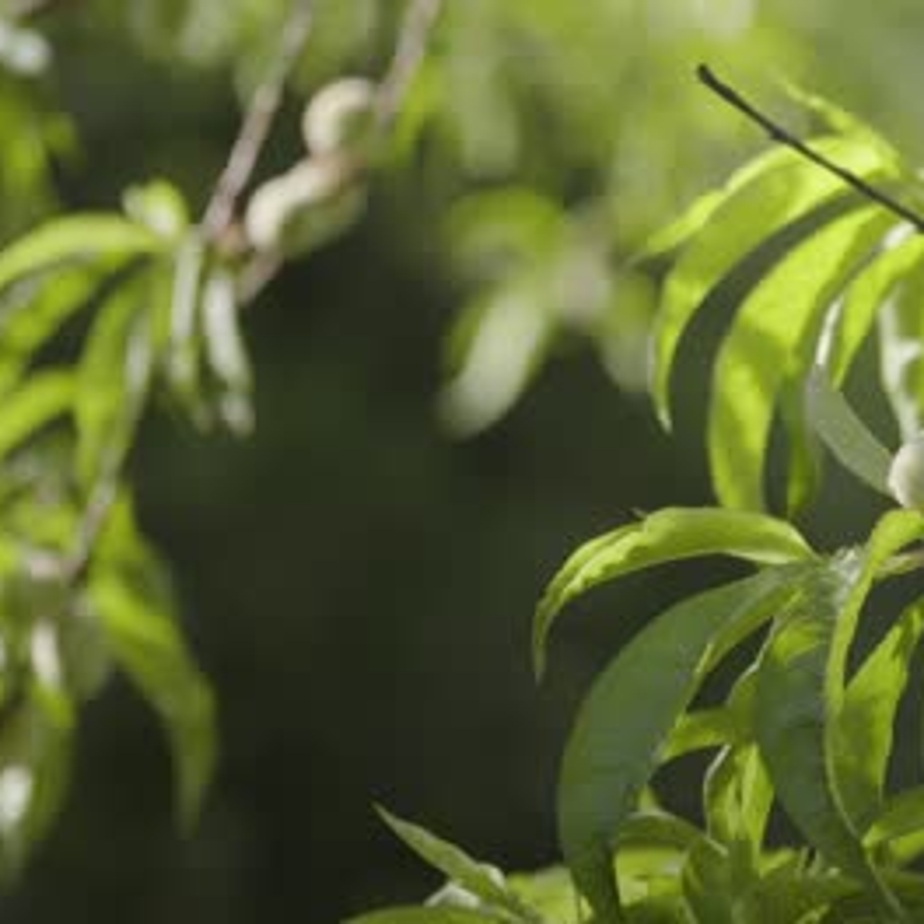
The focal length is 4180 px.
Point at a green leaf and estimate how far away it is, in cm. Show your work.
Position in the image: (155, 652)
Edges: (113, 505), (201, 803)
Size in pixels = √((201 - 113)² + (803 - 505)²) = 311 px
Physical size ≈ 9.3 cm
Depth = focal length × physical size / size in pixels = 4180 × 9.3 / 311 = 125.0 cm
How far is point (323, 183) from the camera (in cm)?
129.0
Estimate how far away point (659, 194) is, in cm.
163.9
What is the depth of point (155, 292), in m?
1.28
